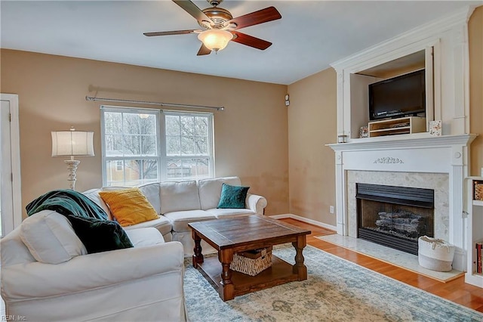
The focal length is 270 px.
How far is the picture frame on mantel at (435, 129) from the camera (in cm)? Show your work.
Edges: (435, 120), (435, 135)
True size ≈ 16.5 cm
Apparent size = 135 - 120 = 15 px
Distance from the camera = focal length * true size / apparent size = 270 * 16.5 / 15 = 297.0 cm
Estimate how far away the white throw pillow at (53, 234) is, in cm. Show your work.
Edges: (34, 214), (64, 262)
True size ≈ 31.6 cm
Apparent size = sqrt((64 - 34)^2 + (262 - 214)^2) = 57 px
Distance from the camera = focal length * true size / apparent size = 270 * 31.6 / 57 = 149.7 cm
